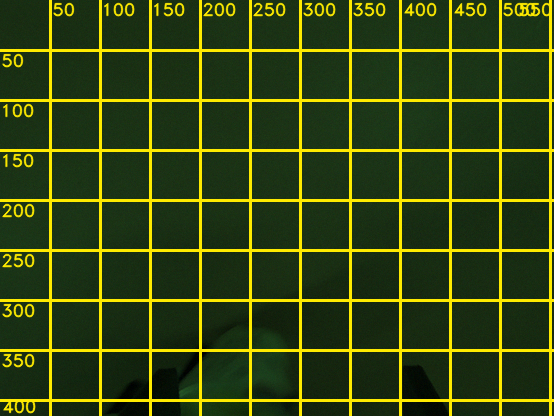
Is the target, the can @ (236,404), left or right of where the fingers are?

left

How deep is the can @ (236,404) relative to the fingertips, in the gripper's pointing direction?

approx. 7.0 cm

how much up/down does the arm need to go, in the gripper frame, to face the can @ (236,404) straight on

down: 5.6 cm

